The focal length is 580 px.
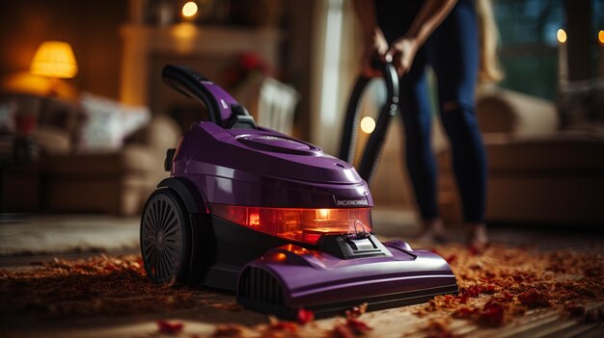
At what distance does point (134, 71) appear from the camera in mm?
5172

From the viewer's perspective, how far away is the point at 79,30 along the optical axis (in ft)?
17.5

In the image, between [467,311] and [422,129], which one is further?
[422,129]

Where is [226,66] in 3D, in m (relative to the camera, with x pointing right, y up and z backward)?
(-0.65, 0.88, -4.99)

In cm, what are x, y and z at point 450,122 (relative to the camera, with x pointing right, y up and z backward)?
(43, 13, -169)

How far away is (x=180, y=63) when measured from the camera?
16.9 feet

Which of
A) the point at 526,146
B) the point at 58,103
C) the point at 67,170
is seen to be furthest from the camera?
the point at 58,103

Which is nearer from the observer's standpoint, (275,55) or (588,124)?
(588,124)

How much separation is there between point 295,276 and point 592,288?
0.59 meters

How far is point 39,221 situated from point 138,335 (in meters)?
2.10

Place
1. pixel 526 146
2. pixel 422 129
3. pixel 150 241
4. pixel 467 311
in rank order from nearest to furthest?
pixel 467 311 → pixel 150 241 → pixel 422 129 → pixel 526 146

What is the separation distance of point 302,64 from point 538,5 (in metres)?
1.98

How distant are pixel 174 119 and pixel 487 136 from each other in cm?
312

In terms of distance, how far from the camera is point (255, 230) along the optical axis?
875 millimetres

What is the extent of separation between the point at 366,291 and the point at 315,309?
9 centimetres

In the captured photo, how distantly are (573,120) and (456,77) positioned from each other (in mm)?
1543

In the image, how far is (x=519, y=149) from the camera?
250 centimetres

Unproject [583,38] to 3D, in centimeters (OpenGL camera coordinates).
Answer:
(198, 92, -409)

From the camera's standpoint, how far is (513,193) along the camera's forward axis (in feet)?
8.30

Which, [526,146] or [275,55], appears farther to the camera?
[275,55]

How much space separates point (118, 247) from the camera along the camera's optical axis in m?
1.57

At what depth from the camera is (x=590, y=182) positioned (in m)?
2.31

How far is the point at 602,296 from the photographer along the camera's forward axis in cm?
97
